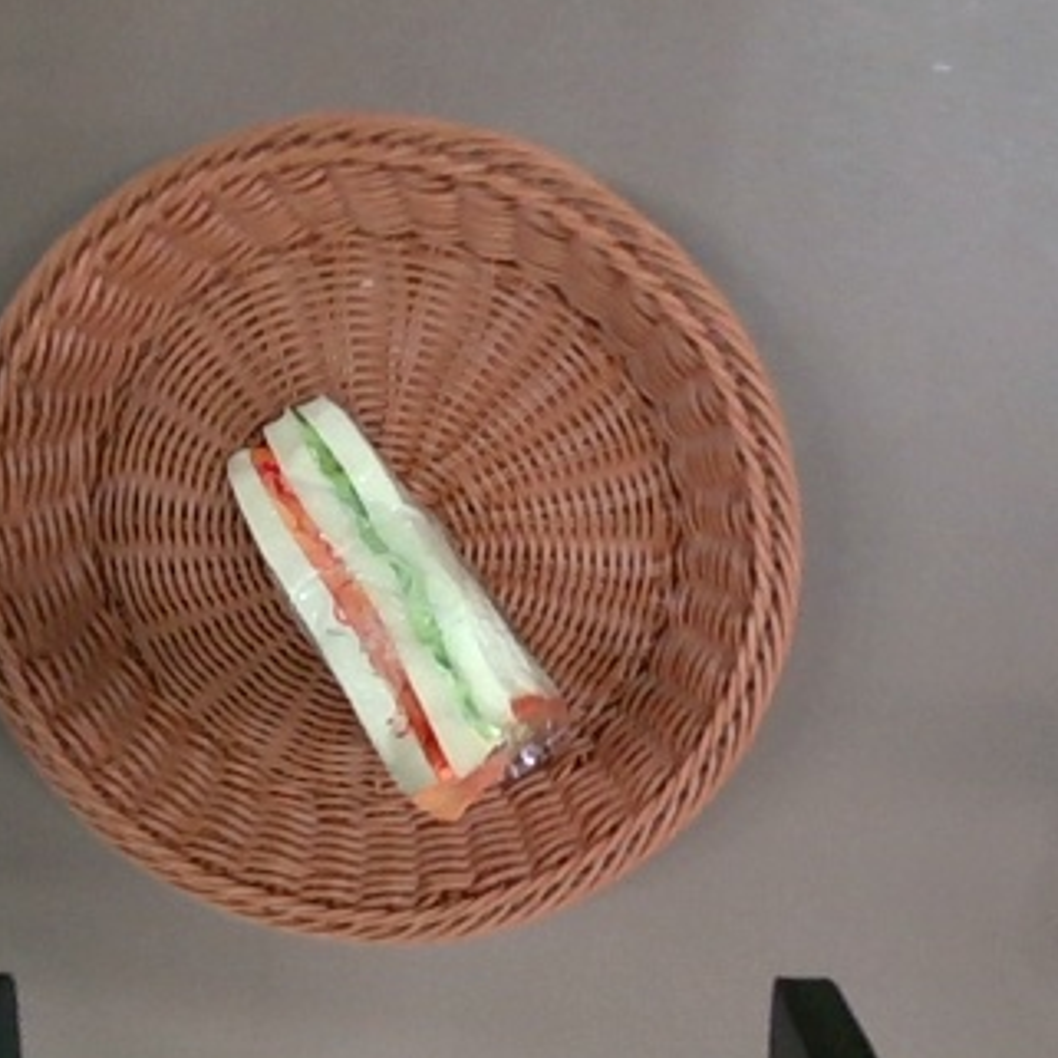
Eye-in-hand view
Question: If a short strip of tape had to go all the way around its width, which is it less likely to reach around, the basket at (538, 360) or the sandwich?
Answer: The basket.

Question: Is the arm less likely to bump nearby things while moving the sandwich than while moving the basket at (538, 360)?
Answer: Yes.

